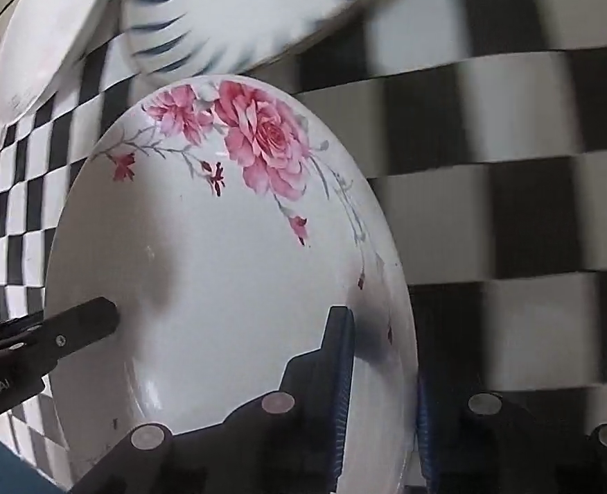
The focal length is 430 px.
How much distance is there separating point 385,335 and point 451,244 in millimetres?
56

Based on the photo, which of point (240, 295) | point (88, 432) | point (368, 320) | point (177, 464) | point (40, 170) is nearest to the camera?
point (177, 464)

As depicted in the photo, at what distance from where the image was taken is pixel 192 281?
0.18 metres

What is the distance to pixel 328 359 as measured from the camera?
0.10 meters

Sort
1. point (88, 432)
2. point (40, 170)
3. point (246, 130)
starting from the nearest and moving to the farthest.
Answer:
point (246, 130), point (88, 432), point (40, 170)

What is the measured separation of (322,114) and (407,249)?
0.224ft

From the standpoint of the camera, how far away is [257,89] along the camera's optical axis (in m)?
0.13

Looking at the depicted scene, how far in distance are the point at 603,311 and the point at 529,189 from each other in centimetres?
5.3

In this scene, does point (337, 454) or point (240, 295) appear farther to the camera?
point (240, 295)

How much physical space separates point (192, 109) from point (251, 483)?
5.39 inches

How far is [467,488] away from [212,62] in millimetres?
206

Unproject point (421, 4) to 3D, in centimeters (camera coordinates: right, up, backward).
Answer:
(4.8, 10.3, -15.6)

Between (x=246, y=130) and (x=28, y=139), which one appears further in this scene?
(x=28, y=139)

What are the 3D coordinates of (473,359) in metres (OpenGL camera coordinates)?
(0.061, -0.042, -0.144)

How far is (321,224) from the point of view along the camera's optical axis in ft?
0.45

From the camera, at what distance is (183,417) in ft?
0.60

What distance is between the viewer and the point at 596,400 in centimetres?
12.1

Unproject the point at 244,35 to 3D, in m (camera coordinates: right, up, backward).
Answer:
(-0.033, 0.107, -0.199)

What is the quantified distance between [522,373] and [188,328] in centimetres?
13.8

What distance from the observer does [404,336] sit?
101mm

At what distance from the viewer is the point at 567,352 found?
0.13m

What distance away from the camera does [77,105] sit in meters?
0.27

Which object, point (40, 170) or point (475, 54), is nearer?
point (475, 54)
